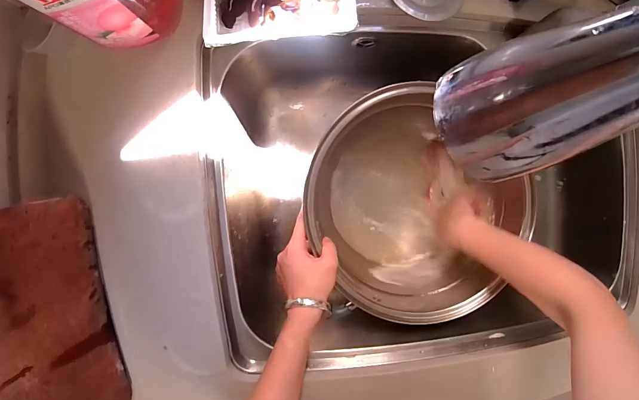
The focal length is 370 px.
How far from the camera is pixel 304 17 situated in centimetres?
33.1

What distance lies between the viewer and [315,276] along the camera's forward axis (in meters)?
0.409

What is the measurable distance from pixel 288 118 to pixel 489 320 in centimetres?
44.7

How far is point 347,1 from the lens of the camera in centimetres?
32.3

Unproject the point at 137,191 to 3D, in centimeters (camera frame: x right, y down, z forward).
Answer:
(-20.3, -1.2, 37.4)

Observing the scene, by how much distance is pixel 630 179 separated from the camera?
1.316 ft

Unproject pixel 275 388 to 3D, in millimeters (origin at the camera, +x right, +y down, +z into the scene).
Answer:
(-48, 192, 339)

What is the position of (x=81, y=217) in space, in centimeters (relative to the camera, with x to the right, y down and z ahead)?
(-27.4, 1.5, 35.7)

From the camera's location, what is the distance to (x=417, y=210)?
584 mm

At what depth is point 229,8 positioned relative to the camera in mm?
331

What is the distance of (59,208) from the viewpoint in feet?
1.057

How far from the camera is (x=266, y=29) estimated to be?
0.331 meters

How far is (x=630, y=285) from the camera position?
1.320 ft
